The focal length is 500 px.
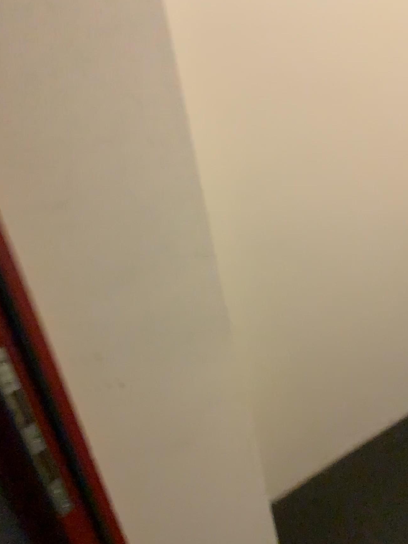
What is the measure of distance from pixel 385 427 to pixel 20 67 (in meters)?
1.65

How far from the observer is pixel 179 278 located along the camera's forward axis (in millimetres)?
698

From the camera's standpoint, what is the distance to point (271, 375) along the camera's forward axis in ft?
4.59

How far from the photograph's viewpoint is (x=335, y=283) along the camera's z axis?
143 cm

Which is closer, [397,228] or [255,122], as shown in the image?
[255,122]

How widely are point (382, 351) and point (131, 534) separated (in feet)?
3.76

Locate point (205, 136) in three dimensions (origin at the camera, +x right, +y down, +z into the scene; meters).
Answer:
(0.00, -0.30, 1.11)

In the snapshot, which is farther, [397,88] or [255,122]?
[397,88]

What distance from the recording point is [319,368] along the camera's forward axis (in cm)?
149

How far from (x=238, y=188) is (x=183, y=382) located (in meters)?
0.58

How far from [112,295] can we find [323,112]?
0.85 meters

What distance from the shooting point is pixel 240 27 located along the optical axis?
3.51 ft

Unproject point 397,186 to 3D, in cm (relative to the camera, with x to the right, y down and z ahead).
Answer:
(55, -24, 144)

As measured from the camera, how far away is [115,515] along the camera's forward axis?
657 millimetres

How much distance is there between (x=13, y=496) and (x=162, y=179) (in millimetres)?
436

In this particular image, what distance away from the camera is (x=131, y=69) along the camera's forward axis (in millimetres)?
591

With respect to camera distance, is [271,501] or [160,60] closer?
[160,60]

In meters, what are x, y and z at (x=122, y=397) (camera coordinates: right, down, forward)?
(-0.10, 0.16, 0.64)

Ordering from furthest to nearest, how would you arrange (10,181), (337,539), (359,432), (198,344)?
(359,432)
(337,539)
(198,344)
(10,181)

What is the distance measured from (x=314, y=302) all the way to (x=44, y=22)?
1.07 meters

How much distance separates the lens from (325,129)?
1253mm

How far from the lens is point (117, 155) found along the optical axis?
591 millimetres

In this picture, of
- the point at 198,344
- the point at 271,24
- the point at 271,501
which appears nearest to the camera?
the point at 198,344
